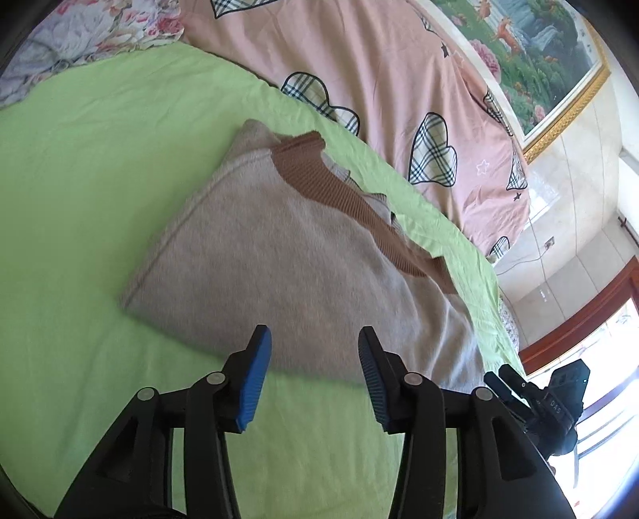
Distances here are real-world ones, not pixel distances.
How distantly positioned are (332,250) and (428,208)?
491 millimetres

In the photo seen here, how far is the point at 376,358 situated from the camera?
0.093 metres

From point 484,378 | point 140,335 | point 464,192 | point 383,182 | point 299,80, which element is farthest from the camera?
point 464,192

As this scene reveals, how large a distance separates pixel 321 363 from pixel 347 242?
0.422 ft

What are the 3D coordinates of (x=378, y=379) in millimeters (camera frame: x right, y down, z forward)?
(24, 42, 85)

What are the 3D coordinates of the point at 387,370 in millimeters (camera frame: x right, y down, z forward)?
(28, 39, 86)

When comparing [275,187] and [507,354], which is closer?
[275,187]

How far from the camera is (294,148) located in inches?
10.60

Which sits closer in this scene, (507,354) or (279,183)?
(279,183)

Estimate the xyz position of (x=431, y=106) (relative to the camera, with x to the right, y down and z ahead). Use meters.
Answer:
(0.261, -0.364, 0.420)

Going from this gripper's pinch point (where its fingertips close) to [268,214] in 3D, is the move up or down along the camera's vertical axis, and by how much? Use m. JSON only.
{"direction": "up", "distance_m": 0.079}

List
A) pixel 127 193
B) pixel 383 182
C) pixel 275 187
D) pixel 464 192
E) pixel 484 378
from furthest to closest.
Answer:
1. pixel 464 192
2. pixel 383 182
3. pixel 484 378
4. pixel 275 187
5. pixel 127 193

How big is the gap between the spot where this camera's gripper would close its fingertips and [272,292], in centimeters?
5.5

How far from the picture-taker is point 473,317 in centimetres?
48.8

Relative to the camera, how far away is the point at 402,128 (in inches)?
18.32

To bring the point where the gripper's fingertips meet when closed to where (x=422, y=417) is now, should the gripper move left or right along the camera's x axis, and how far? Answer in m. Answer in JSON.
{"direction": "right", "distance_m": 0.032}

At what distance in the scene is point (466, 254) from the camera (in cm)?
68.9

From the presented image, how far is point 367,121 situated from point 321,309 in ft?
1.475

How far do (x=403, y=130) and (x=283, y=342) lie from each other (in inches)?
20.68

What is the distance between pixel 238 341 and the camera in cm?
14.0

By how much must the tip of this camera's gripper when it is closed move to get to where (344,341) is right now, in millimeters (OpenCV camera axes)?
(24, 25, 64)

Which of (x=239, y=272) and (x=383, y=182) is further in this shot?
(x=383, y=182)

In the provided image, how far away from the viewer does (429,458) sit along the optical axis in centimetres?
4.4

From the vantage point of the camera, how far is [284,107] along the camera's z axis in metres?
0.375

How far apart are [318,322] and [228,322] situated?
0.231 ft

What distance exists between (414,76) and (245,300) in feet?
1.747

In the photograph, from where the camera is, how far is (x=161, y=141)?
187mm
